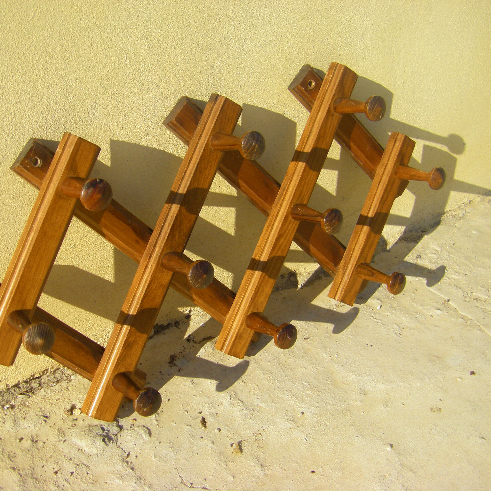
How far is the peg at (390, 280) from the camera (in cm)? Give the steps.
Endpoints: (356, 265), (403, 288)
Actual size ≈ 6.0 cm
Size in the image = √((403 − 356)² + (288 − 265)²) = 52 px
Focal length ≈ 720 px
Distance = focal length × actual size ÷ size in the image = 720 × 6.0 ÷ 52 = 83.1 cm
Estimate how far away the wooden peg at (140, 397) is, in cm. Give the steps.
Endpoints: (111, 380), (159, 407)
Actual size ≈ 5.2 cm
Size in the image = √((159 − 111)² + (407 − 380)²) = 55 px
Distance = focal length × actual size ÷ size in the image = 720 × 5.2 ÷ 55 = 68.1 cm
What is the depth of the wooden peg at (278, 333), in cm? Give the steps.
Endpoints: (246, 316), (295, 341)
Actual size ≈ 5.8 cm
Size in the image = √((295 − 246)² + (341 − 316)²) = 55 px
Distance = focal length × actual size ÷ size in the image = 720 × 5.8 ÷ 55 = 75.9 cm
